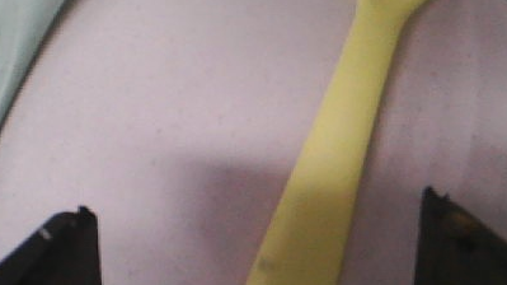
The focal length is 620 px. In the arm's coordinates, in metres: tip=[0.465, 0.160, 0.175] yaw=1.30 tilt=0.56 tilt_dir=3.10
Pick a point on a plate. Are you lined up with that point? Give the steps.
Plate: at (223, 111)
Going straight down, the gripper lands at: (280, 239)
Gap right in the image ~ -0.016 m
Gap up in the image ~ 0.034 m
Image right, in the arm's axes = (cos(yaw), sin(yaw)) = (cos(1.30), sin(1.30)) = (0.267, 0.964)
Image up, in the arm's axes = (-sin(yaw), cos(yaw)) = (-0.964, 0.267)
Move = gap right * image right + gap up * image up = -0.016 * (0.267, 0.964) + 0.034 * (-0.964, 0.267) = (-0.037, -0.006) m
New position = tip + move = (0.465, 0.160) + (-0.037, -0.006) = (0.428, 0.154) m
Length of the move = sqrt((-0.037)**2 + (-0.006)**2) = 0.037 m
Lined up (within 0.02 m)? 0.037 >= 0.02, so no
